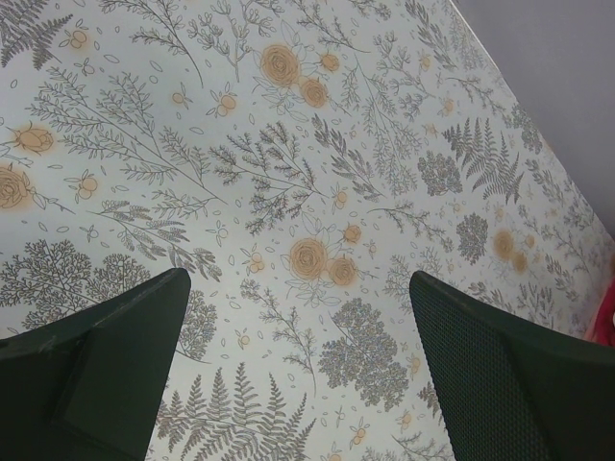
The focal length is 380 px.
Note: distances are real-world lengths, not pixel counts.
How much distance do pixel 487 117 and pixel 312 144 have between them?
0.869 feet

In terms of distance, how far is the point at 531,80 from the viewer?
1.632ft

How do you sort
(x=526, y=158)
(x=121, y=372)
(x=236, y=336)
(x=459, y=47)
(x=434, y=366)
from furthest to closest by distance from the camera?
(x=526, y=158), (x=459, y=47), (x=236, y=336), (x=434, y=366), (x=121, y=372)

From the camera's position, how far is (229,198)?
1.060 feet

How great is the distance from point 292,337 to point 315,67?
0.849ft

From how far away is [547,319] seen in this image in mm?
525

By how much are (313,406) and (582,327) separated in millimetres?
468

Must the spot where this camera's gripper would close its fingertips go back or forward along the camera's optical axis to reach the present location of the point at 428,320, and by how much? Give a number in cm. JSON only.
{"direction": "back", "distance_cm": 2.0}

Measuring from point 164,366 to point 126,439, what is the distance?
0.029 metres

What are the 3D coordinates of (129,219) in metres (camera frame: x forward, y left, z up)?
(0.287, 0.131, 0.011)

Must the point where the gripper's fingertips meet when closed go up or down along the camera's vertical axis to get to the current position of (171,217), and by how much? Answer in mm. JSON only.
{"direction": "up", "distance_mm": 31}

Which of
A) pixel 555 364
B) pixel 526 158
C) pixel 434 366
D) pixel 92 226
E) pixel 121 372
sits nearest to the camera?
pixel 555 364

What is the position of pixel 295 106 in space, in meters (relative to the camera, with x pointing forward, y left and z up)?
(0.355, 0.004, 0.121)

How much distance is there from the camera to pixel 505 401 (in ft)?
0.261

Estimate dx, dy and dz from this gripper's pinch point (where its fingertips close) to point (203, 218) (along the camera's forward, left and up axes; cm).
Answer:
(16.4, 7.9, 3.1)

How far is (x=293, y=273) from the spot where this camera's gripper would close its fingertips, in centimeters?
20.0

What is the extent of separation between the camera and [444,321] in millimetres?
114

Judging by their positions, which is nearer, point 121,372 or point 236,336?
point 121,372

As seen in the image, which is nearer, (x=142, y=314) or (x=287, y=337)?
(x=142, y=314)

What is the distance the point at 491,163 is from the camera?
0.480m

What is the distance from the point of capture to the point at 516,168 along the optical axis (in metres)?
0.503

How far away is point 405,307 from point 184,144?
10.98 inches

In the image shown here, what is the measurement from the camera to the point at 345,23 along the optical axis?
38.4 centimetres

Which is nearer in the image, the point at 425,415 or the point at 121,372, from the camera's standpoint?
the point at 121,372

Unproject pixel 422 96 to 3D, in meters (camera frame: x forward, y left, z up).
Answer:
(0.429, -0.140, 0.157)

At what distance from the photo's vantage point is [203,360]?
30.9 cm

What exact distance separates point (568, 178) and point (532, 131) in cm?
10.5
